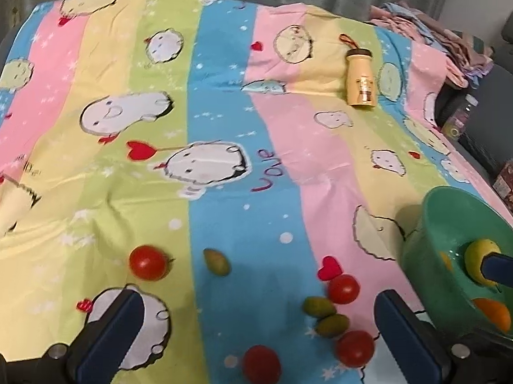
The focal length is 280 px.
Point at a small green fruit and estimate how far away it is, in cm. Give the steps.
Location: (217, 261)
Opposite edges: (204, 250), (228, 274)
Apparent span = √((228 - 204)² + (274 - 250)²) = 34 px
True span ≈ 3.1 cm
Depth = focal length × true span / apparent span = 280 × 3.1 / 34 = 25.5 cm
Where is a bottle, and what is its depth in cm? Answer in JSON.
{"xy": [360, 78], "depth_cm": 53.6}
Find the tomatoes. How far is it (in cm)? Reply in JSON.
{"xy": [148, 263], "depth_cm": 21.4}
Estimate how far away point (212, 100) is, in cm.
46.9
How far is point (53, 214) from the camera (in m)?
0.216
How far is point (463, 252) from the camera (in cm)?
30.5
